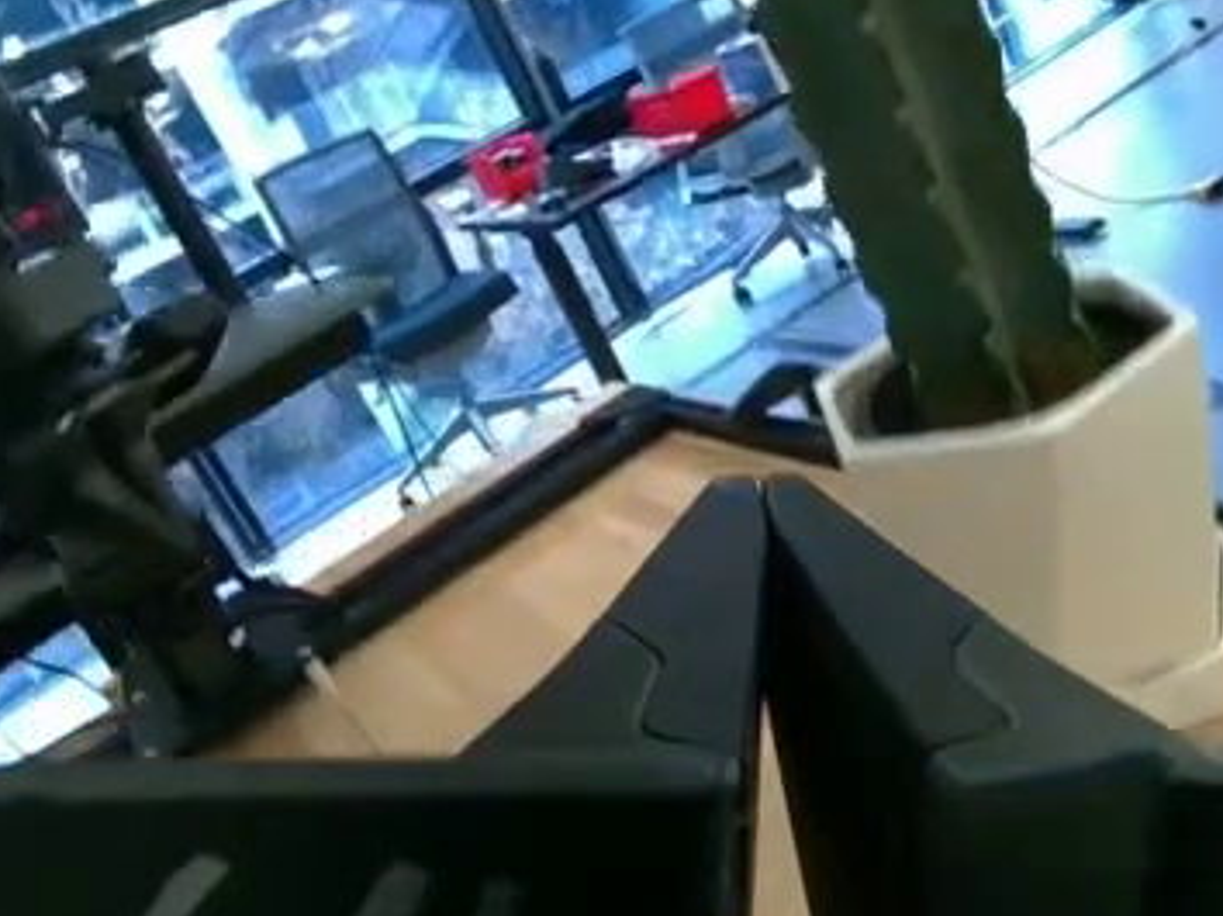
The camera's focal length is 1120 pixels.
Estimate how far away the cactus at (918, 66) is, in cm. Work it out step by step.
Physical span ≈ 6.8 cm
Opposite edges: (794, 107), (994, 42)
Apparent span = √((994 - 794)² + (107 - 42)²) = 210 px
Depth = focal length × physical span / apparent span = 1120 × 6.8 / 210 = 36.3 cm
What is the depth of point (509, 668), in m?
0.66
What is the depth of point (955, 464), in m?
0.37
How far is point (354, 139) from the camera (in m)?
3.66
